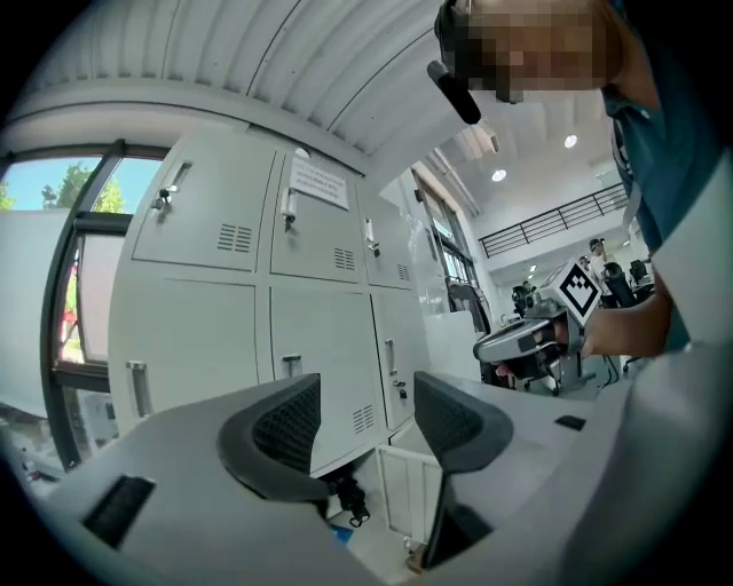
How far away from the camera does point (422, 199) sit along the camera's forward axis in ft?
8.325

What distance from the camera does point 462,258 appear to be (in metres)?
4.542

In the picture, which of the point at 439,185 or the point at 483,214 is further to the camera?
the point at 483,214

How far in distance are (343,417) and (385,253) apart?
1.911 ft

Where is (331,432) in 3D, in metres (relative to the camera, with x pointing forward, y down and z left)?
(0.352, 0.345, 0.085)

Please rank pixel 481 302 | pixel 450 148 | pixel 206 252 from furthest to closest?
pixel 450 148 > pixel 481 302 > pixel 206 252

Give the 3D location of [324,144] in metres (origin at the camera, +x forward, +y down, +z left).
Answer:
(1.283, -1.365, 0.382)

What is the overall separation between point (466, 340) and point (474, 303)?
147.6 cm

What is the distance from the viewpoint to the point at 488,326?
2.003m

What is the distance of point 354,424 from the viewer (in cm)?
39.7

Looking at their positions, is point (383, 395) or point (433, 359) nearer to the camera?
point (383, 395)

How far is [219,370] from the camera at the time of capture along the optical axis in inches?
9.94

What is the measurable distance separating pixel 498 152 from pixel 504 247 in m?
3.206

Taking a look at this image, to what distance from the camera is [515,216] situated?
460.2 centimetres

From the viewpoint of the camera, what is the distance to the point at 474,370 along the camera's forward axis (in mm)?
935

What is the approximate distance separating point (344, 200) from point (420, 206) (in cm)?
243.6

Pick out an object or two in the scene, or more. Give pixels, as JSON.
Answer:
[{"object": "umbrella", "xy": [345, 500]}, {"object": "door", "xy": [407, 505]}]

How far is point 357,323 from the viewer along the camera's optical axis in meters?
0.501
